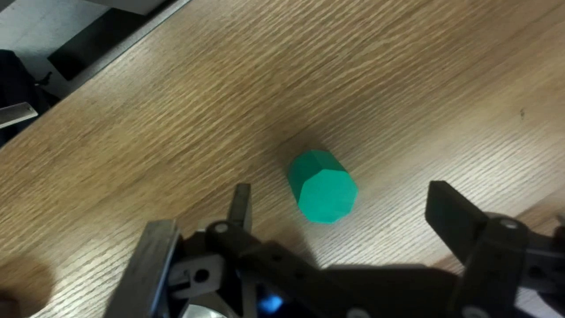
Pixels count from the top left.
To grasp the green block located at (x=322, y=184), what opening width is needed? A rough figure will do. 4 centimetres
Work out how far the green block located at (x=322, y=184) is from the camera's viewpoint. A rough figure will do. 20 centimetres
